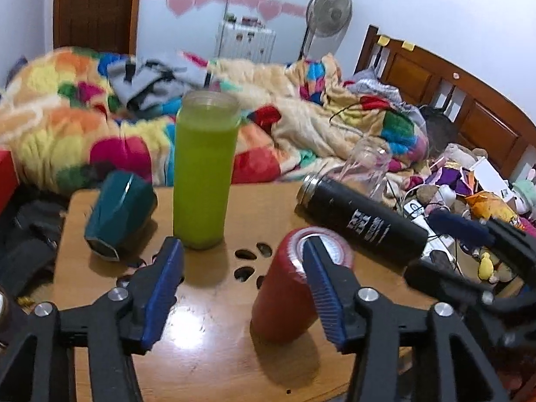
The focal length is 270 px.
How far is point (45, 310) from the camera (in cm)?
6.3
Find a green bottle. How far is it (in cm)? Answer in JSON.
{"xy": [208, 116], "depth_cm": 23.2}
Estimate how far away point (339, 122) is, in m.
0.913
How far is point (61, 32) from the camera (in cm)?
194.6
